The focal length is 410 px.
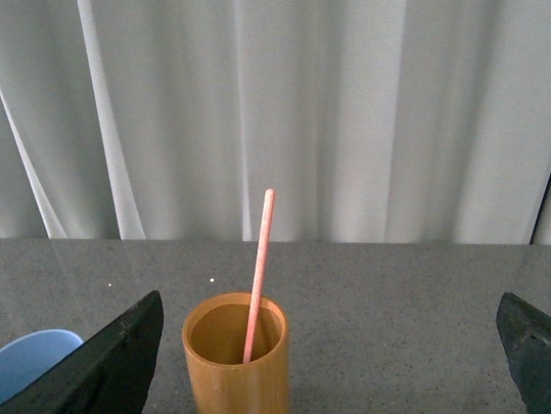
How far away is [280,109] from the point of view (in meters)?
0.548

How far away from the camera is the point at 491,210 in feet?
1.995

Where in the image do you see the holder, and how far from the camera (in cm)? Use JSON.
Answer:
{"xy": [238, 380], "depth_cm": 28.8}

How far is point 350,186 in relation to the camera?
60.8cm

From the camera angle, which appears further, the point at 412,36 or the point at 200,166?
the point at 200,166

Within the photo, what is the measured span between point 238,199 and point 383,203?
0.743 ft

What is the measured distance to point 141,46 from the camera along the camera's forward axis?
0.517 metres

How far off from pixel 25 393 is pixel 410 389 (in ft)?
1.351

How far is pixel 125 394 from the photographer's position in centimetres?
8.3

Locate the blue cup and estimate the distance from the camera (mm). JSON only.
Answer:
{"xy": [18, 366], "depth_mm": 345}

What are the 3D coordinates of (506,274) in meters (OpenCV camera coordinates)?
(0.328, 0.096, 0.562)

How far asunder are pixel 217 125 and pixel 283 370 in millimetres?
393

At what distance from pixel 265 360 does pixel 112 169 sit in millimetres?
417

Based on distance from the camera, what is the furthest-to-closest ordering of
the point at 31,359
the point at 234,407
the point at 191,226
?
the point at 191,226
the point at 31,359
the point at 234,407

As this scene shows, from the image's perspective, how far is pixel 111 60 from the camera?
20.18 inches

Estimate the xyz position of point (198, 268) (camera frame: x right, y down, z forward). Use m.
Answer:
(-0.112, 0.090, 0.599)

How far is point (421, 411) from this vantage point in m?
0.385

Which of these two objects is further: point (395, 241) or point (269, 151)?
point (395, 241)

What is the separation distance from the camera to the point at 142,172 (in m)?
0.604
